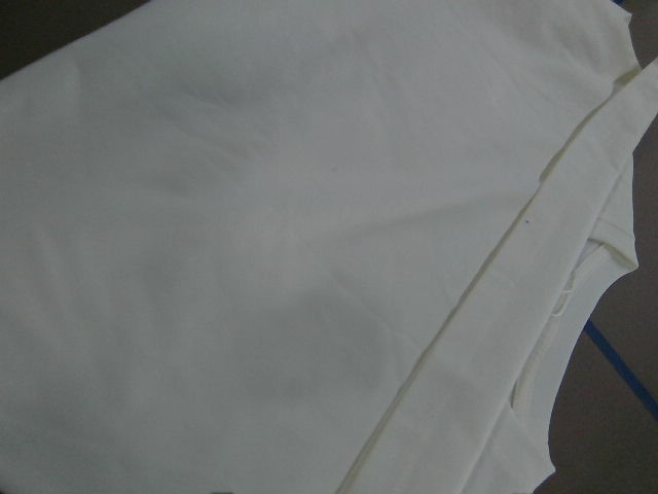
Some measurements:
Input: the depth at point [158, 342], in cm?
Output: 19.7 cm.
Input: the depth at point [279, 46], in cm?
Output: 26.1 cm.
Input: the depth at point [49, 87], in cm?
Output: 20.5 cm.
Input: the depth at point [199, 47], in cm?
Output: 24.0 cm.
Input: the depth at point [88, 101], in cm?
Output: 21.0 cm.
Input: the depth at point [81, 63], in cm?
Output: 21.3 cm.
